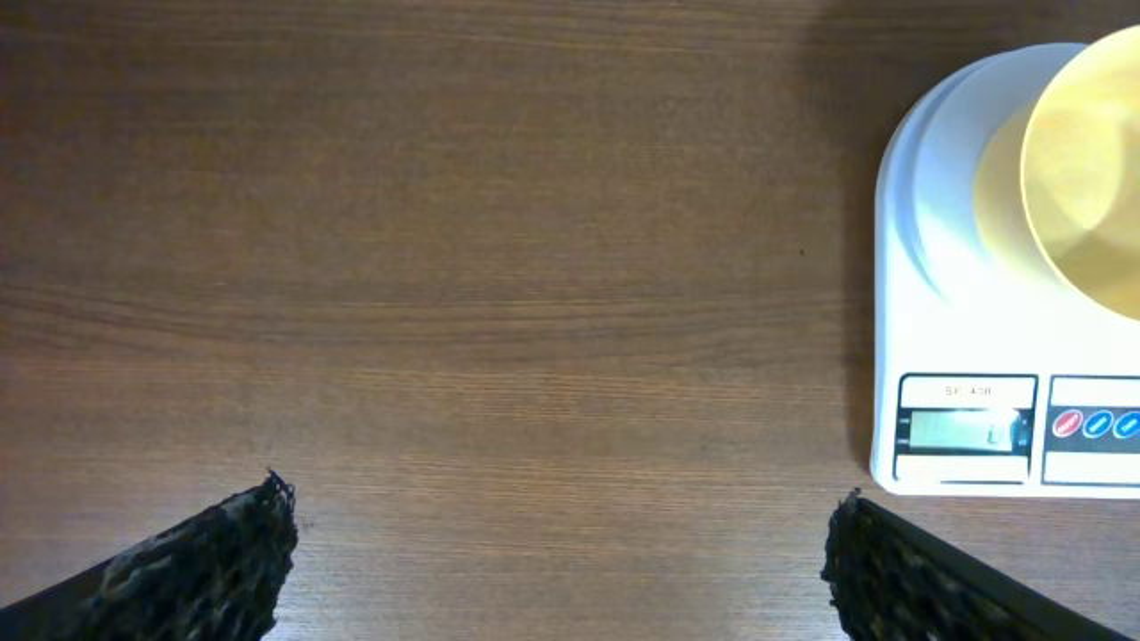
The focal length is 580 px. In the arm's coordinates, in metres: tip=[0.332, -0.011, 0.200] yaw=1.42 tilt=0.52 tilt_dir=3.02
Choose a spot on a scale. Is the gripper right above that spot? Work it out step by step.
Scale: at (953, 303)
Where the gripper would land: (576, 410)
Offset right in the picture ≈ 0.184 m
Offset up in the picture ≈ 0.055 m
Picture right, in the arm's axes = (cos(yaw), sin(yaw)) = (cos(1.42), sin(1.42)) = (0.150, 0.989)
Picture up, in the arm's axes = (-sin(yaw), cos(yaw)) = (-0.989, 0.150)
Move = offset right × picture right + offset up × picture up = 0.184 × (0.150, 0.989) + 0.055 × (-0.989, 0.150) = (-0.027, 0.190) m
Goal = tip + move = (0.332, -0.011) + (-0.027, 0.190) = (0.305, 0.179) m
Distance to move = √((-0.027)² + 0.190²) = 0.192 m
Lined up (within 0.02 m)? 0.192 ≥ 0.02, so no
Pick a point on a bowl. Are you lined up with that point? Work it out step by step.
Bowl: at (1091, 170)
Where the gripper would land: (576, 410)
Offset right in the picture ≈ 0.237 m
Offset up in the picture ≈ 0.115 m
Picture right, in the arm's axes = (cos(yaw), sin(yaw)) = (cos(1.42), sin(1.42)) = (0.150, 0.989)
Picture up, in the arm's axes = (-sin(yaw), cos(yaw)) = (-0.989, 0.150)
Move = offset right × picture right + offset up × picture up = 0.237 × (0.150, 0.989) + 0.115 × (-0.989, 0.150) = (-0.078, 0.252) m
Goal = tip + move = (0.332, -0.011) + (-0.078, 0.252) = (0.254, 0.241) m
Distance to move = √((-0.078)² + 0.252²) = 0.264 m
Lined up (within 0.02 m)? 0.264 ≥ 0.02, so no
